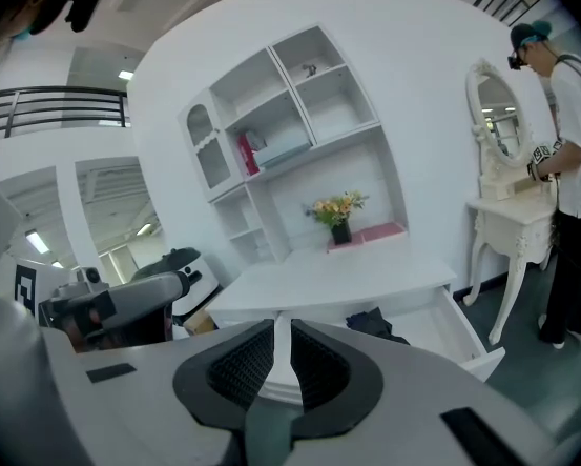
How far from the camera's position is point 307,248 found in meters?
0.994

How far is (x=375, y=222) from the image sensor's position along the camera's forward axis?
87.2 centimetres

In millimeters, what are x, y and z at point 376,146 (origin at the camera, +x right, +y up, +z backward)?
(446, 450, -713)

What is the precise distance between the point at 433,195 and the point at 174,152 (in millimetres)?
1902

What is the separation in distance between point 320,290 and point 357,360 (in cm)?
50.4

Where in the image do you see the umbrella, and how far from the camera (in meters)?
(377, 323), 0.359 meters

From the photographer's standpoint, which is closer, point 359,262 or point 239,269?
point 359,262

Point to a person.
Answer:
[574, 169]

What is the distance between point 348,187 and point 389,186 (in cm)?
22.4

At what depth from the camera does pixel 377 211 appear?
2.796 ft

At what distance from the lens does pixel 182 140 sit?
107.5cm

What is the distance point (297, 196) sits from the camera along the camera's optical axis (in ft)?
3.162

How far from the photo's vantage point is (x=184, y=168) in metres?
1.152

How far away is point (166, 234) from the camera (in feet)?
4.878

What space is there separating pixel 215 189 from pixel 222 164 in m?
0.146

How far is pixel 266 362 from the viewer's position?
0.290 feet

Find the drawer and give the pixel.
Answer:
(470, 341)

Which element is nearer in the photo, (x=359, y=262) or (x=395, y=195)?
(x=359, y=262)

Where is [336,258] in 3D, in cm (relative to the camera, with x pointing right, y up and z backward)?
(21.8, -11.8, -72.5)

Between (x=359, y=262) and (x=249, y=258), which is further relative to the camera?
(x=249, y=258)
